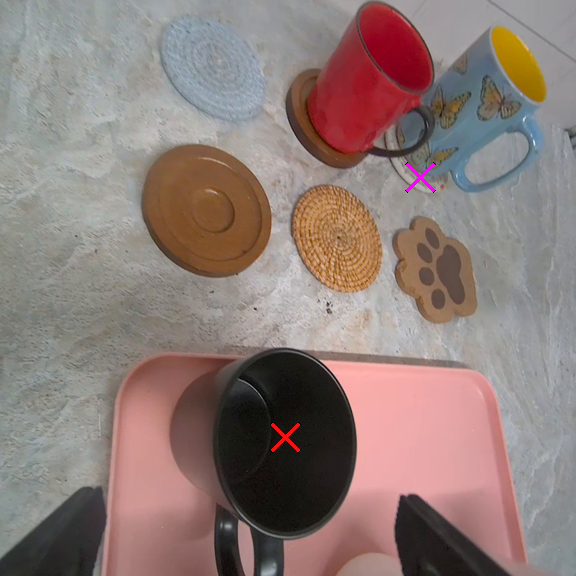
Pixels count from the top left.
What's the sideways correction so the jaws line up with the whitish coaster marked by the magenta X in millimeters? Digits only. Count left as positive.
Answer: -213
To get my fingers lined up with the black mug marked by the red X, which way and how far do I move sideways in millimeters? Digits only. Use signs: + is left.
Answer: -27
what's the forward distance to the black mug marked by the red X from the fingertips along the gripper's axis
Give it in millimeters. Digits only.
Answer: 116
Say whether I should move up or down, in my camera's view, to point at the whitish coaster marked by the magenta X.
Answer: up
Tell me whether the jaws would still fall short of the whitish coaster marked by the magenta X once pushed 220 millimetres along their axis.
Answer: yes
